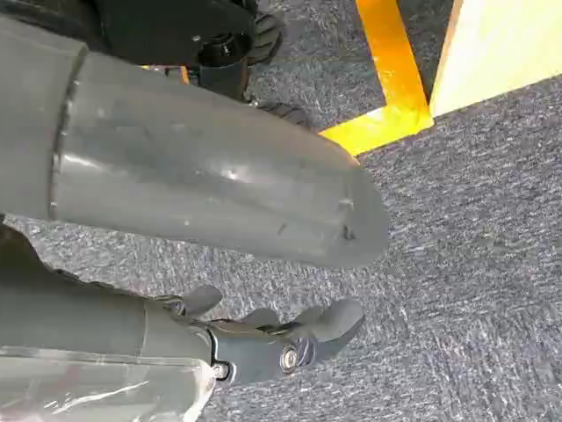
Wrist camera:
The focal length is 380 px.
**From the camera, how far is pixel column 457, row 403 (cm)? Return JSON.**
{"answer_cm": 59.8}

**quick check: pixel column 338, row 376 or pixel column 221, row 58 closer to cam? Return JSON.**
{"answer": "pixel column 221, row 58"}

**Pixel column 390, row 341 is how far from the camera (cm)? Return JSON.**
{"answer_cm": 62.7}

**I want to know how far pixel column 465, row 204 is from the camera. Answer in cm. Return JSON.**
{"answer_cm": 60.7}

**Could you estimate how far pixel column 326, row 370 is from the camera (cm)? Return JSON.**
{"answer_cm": 65.1}

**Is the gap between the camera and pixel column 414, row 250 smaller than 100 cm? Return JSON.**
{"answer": true}

